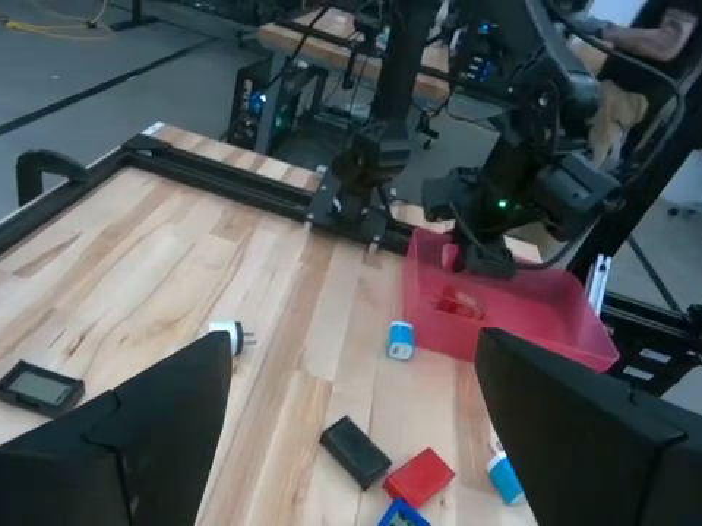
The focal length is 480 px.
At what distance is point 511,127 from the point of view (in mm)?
521

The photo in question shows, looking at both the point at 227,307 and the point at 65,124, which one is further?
the point at 65,124

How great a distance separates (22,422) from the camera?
0.374m

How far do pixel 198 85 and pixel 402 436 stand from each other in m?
3.876

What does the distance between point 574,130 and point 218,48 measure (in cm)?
499.0

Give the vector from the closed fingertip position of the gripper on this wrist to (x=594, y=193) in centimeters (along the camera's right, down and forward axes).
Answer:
(23.6, -8.8, 37.2)

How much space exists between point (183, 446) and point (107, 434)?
0.020 m

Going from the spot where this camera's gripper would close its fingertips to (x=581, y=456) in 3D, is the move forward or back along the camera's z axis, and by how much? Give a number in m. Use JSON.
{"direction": "back", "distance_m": 0.036}

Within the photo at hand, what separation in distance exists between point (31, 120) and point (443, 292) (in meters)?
2.892

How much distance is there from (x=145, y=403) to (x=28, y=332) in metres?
0.479

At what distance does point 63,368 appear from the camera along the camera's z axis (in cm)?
42.5

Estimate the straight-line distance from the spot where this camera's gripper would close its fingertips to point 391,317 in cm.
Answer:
53.0

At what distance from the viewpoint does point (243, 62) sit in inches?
181.56

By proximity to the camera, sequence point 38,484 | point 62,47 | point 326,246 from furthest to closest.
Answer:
point 62,47, point 326,246, point 38,484

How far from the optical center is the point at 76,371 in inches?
16.86

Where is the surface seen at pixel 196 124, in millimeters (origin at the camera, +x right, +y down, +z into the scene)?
(-1050, -938, 3151)

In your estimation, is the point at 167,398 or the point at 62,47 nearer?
the point at 167,398

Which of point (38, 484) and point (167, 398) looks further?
point (167, 398)

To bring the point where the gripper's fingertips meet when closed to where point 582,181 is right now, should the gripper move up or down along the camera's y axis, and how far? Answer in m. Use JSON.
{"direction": "up", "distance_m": 0.101}

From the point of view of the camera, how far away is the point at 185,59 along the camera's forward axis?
4211 millimetres

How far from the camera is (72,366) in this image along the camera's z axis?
1.415 ft

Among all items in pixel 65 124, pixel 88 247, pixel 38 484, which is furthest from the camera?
pixel 65 124

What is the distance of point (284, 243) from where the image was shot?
70.3 cm

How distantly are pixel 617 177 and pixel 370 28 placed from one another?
53.68 inches

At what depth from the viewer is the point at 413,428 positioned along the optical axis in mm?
496

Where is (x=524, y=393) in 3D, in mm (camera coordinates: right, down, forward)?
(32, 24, 89)

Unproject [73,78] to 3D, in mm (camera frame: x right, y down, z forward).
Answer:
(-1969, -1316, 3218)
